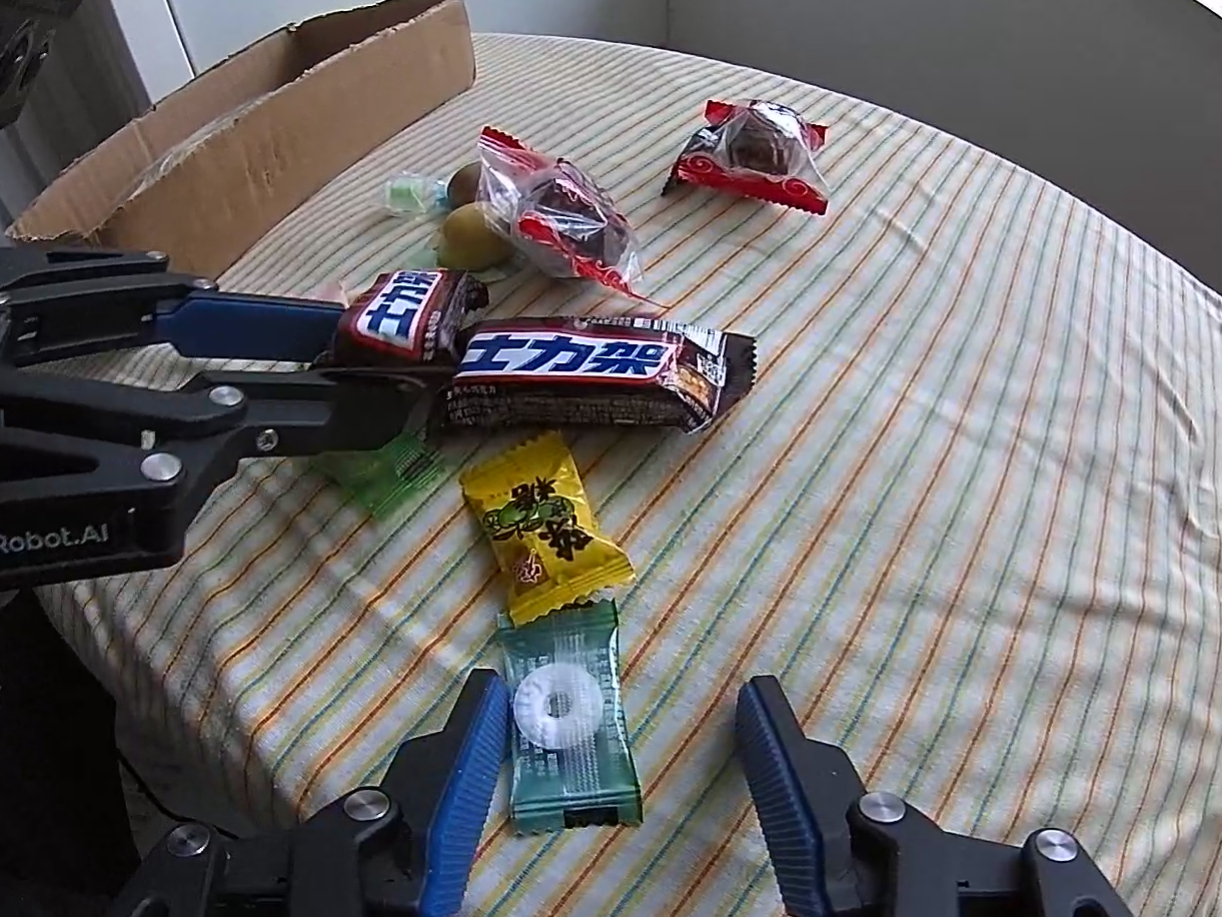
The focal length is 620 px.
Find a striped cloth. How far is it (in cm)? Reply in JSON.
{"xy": [1049, 538], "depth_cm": 13.8}
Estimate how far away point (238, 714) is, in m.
0.12
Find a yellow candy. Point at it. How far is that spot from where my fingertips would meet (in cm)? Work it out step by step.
Where the fingertips would meet: pixel (620, 701), depth ≈ 12.9 cm
Yellow candy: pixel (525, 498), depth ≈ 14.3 cm
Forward = object depth − fingertip depth = 14.3 − 12.9 = 1.4 cm
Right of the fingertips ≈ -2.2 cm
Down from the fingertips ≈ -4.4 cm
Distance = √(forward² + right² + down²) = √(1.4² + (-2.2)² + (-4.4)²) = 5.1 cm
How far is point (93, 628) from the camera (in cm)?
14.1
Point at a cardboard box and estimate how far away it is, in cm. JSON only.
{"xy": [192, 181], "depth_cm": 16.9}
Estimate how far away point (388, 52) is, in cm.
22.2
